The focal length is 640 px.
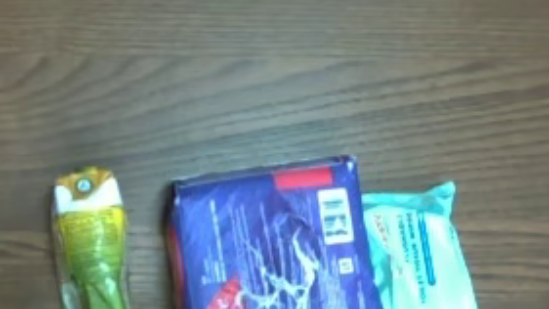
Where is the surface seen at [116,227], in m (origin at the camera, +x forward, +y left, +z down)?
(0.378, 0.096, 0.044)

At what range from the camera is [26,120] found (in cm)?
42.6

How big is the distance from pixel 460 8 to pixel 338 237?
225 mm

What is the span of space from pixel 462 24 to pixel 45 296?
1.209ft

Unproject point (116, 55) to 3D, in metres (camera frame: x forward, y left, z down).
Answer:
(0.448, 0.115, -0.071)

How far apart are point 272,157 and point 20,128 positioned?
0.179 meters

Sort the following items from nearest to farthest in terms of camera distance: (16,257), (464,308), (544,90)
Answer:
1. (16,257)
2. (464,308)
3. (544,90)

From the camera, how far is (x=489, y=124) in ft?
1.638

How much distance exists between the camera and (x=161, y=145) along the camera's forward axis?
1.455ft

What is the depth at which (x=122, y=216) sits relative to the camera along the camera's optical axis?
1.259 feet

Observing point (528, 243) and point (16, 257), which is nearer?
point (16, 257)

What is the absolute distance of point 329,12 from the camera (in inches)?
19.19

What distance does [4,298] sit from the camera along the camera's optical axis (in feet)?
1.329

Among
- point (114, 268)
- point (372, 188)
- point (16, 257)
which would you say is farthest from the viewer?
point (372, 188)

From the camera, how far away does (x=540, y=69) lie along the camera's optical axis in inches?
20.31

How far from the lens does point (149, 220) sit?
0.433 meters

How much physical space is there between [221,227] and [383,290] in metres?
0.124

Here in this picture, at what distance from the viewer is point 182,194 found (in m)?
0.388

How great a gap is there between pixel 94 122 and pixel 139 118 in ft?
0.104

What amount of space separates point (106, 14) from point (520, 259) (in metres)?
0.350

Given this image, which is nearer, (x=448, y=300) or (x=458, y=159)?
(x=448, y=300)

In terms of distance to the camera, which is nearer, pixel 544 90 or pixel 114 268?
pixel 114 268

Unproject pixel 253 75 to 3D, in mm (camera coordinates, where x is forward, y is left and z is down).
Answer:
(467, 17, -58)
